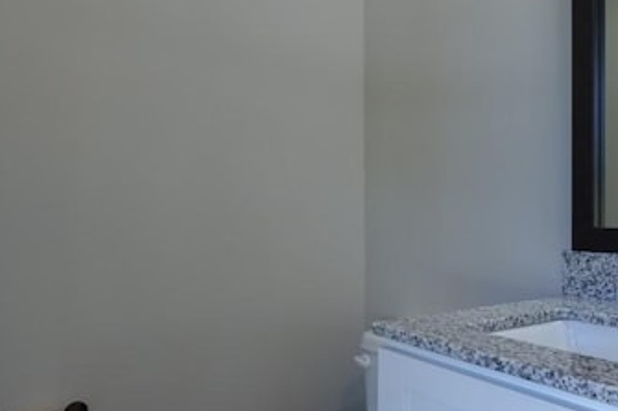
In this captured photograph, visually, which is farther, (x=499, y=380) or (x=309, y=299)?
(x=309, y=299)

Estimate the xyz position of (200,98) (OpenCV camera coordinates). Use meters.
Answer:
(-0.32, -0.31, 1.57)

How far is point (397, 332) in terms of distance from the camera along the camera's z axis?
0.87 m

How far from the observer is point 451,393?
30.2 inches

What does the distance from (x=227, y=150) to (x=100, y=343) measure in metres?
0.65

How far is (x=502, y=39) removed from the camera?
139cm

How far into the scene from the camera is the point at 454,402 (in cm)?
76

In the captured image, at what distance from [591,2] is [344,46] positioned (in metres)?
0.87

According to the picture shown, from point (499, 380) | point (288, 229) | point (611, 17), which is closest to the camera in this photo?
point (499, 380)

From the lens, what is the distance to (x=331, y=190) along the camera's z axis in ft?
5.96

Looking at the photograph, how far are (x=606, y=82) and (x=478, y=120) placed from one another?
1.17 ft

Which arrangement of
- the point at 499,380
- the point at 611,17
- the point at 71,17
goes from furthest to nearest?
the point at 71,17 > the point at 611,17 > the point at 499,380

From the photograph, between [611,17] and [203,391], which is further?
[203,391]

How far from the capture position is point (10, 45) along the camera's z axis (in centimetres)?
134

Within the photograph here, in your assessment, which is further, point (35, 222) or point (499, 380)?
point (35, 222)

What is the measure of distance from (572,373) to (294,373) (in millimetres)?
1222

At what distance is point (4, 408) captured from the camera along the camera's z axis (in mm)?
1296

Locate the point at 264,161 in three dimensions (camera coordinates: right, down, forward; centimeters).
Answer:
(-14, -14, 168)

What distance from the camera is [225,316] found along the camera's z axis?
62.8 inches

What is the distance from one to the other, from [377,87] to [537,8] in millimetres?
634

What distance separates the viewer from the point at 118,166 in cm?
145

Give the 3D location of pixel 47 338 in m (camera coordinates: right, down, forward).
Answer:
(-0.66, 0.34, 1.35)

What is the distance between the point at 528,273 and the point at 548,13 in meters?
0.66
